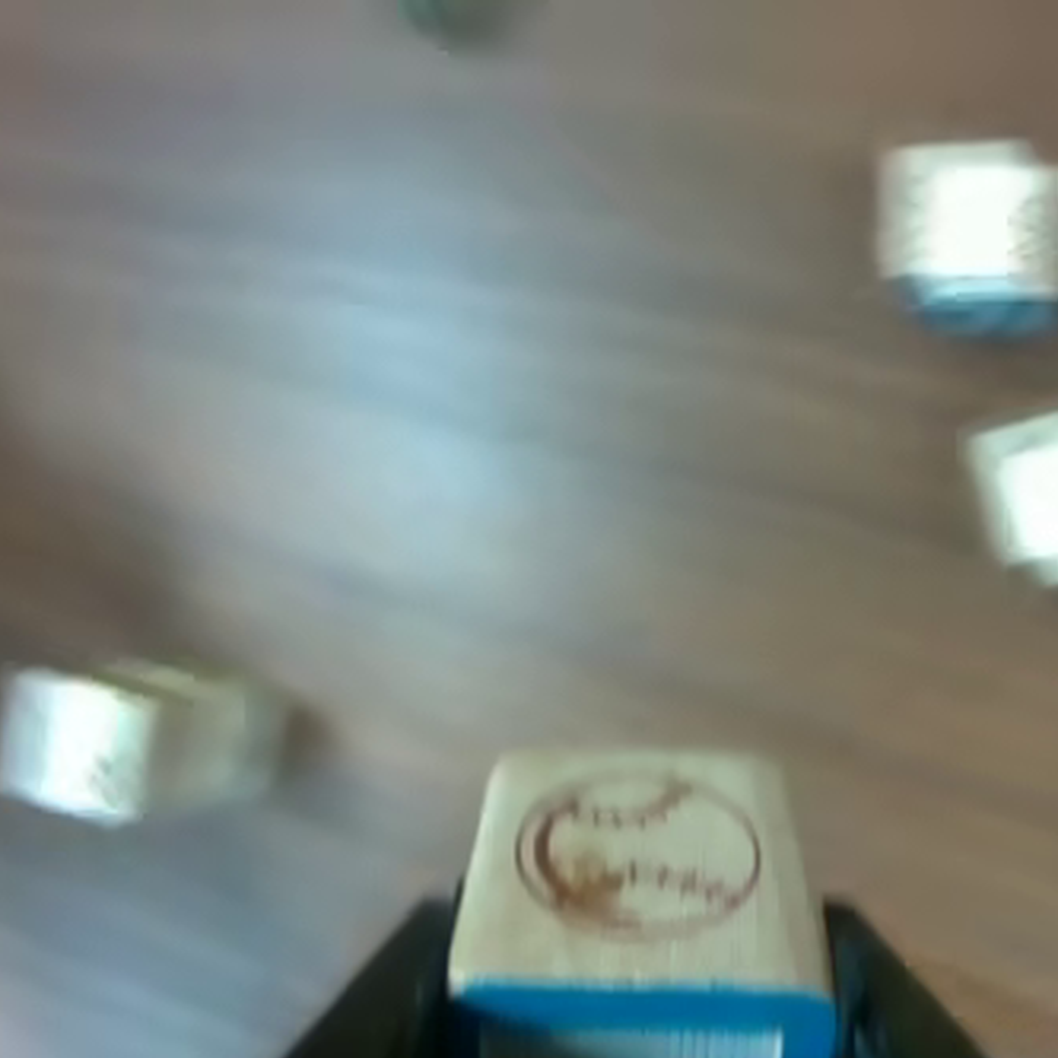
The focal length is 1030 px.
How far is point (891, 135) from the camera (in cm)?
27.0
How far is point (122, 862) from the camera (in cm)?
31.0
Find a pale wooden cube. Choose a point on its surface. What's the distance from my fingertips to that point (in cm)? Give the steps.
Where the fingertips would meet: at (639, 946), depth ≈ 9.5 cm
Pale wooden cube: at (640, 983), depth ≈ 7.5 cm
Forward = object depth − fingertip depth = 7.5 − 9.5 = -2.0 cm
Right of the fingertips ≈ 0.0 cm
Down from the fingertips ≈ -0.5 cm
Straight-line distance = √(forward² + right² + down²) = √((-2.0)² + 0.0² + (-0.5)²) = 2.1 cm
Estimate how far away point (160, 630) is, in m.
0.312
